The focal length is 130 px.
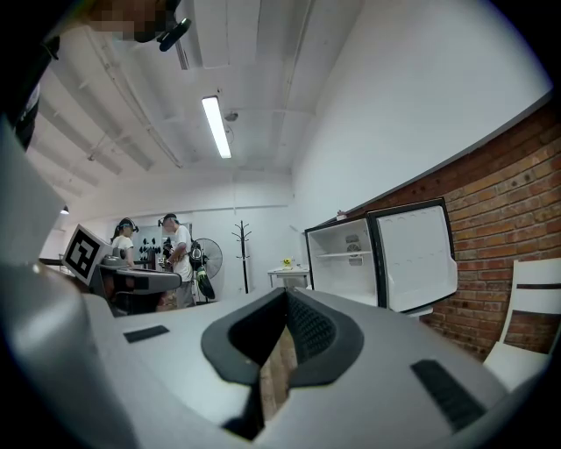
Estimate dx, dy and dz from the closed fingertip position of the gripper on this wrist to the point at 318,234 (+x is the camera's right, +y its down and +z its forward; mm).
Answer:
(242, 24, 748)

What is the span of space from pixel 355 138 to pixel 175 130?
298.0 cm

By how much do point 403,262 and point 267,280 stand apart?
103.29 inches

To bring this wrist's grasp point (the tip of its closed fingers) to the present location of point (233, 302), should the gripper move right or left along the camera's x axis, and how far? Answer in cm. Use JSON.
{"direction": "left", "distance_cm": 2.5}

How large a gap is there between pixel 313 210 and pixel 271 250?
128.4 centimetres

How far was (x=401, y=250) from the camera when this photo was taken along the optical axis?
1.392 feet

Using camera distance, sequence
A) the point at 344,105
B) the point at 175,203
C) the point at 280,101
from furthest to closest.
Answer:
the point at 175,203 > the point at 280,101 > the point at 344,105

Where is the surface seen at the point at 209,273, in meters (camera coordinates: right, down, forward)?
(-1.449, 0.987, 2.313)

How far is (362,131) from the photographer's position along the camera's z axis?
946 millimetres

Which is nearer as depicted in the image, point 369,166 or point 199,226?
point 369,166

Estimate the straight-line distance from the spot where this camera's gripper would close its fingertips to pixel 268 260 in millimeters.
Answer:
2809

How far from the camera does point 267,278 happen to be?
268.5 cm

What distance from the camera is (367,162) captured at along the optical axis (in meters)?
0.98

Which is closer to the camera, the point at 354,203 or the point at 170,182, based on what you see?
the point at 354,203

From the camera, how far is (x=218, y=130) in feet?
5.47

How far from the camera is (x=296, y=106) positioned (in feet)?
5.37

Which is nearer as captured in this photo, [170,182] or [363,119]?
[363,119]

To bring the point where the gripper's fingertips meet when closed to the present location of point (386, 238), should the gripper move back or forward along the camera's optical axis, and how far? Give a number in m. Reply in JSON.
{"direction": "forward", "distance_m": 0.338}

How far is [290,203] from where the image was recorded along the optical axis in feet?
10.53

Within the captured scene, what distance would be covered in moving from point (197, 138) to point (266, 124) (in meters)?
1.44

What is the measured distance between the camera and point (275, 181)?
327.0 centimetres

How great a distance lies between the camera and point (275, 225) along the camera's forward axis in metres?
3.02

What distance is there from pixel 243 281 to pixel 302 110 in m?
3.34

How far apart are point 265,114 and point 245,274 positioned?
2.82m

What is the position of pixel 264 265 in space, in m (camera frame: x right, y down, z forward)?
(-0.400, 0.910, 2.750)

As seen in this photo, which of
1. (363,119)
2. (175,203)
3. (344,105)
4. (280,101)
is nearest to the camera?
(363,119)

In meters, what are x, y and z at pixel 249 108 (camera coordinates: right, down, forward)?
(-0.493, -1.685, 1.558)
